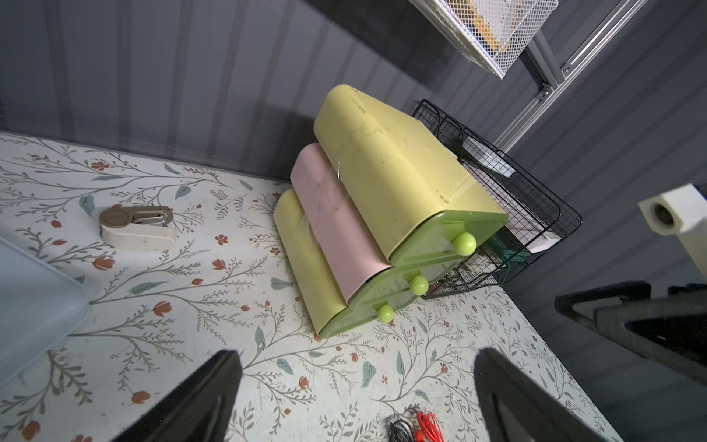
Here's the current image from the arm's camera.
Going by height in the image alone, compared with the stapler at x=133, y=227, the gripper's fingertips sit lower.
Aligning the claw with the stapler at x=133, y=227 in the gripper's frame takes 9.4 inches to the left and 1.6 inches down.
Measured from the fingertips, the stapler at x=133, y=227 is 11.7 inches away.
